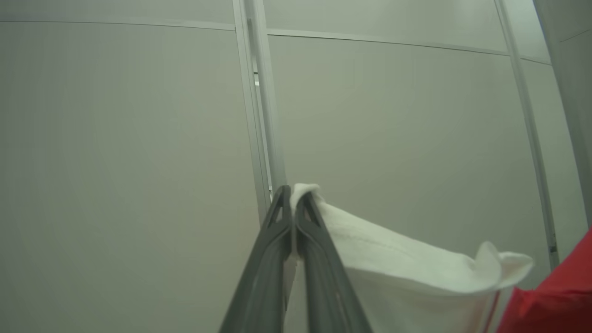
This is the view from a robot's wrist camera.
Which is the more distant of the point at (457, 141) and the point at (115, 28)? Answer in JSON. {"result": "point at (457, 141)"}
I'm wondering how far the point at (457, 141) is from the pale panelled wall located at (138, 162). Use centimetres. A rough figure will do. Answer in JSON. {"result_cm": 86}
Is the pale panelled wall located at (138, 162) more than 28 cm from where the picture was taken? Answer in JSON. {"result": true}
